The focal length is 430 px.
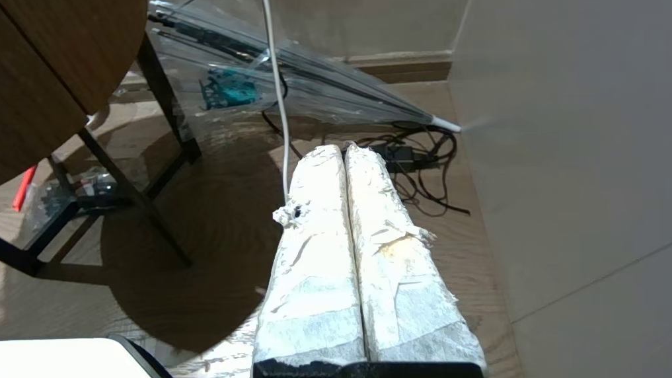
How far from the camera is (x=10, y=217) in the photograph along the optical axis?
773 millimetres

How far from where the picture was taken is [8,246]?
0.74 metres

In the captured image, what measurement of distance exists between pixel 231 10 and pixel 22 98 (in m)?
0.50

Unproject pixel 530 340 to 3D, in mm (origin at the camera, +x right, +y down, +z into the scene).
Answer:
(268, 210, 608)

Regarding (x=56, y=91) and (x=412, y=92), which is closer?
(x=56, y=91)

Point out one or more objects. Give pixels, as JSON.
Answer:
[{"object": "clear umbrella", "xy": [291, 78]}]

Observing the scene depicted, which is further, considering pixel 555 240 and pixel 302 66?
pixel 302 66

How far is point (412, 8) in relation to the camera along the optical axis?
0.72 meters

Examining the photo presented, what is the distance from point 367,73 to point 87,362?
0.67 meters

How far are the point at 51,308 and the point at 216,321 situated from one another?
33.7cm

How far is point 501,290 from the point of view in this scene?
27.26 inches

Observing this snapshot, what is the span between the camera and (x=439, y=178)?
2.627 feet

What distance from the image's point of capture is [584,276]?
0.47 meters

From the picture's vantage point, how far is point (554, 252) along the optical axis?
523 millimetres

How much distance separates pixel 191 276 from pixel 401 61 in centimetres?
58.1

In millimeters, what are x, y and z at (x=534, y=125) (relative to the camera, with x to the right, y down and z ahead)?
(243, -78, 541)

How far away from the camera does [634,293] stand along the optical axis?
0.39m

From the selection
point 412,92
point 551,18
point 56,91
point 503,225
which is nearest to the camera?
point 56,91
